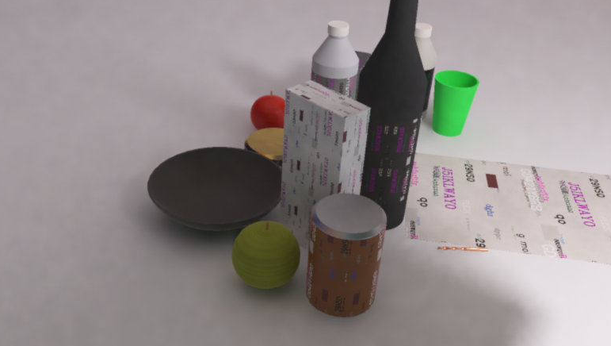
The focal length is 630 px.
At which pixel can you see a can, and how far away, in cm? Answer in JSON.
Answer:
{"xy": [345, 254], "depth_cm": 59.5}

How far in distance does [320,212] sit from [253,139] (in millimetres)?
290

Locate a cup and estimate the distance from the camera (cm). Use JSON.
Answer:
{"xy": [452, 101], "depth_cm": 94.6}

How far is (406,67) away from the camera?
66.9 centimetres

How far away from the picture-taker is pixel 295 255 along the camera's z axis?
654 mm

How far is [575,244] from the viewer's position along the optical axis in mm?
770

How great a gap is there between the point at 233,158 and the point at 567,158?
50.2cm

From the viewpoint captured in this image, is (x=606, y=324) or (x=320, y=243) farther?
(x=606, y=324)

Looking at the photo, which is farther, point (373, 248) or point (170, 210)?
point (170, 210)

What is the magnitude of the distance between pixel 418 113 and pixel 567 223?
0.269 meters

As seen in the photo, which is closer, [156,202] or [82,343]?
[82,343]

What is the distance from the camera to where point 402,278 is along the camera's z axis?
2.299 feet

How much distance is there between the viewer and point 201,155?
2.741ft

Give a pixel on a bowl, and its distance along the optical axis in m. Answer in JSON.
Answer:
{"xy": [216, 187], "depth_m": 0.824}

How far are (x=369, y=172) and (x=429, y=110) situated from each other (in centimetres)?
36.9

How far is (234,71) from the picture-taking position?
1152 millimetres

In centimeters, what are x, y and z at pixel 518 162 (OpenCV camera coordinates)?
(31.5, -1.6, 93.1)

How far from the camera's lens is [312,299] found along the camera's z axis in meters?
0.648

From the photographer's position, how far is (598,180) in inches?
35.43

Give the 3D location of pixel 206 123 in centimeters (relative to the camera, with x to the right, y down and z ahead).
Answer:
(-15.4, -7.7, 97.8)
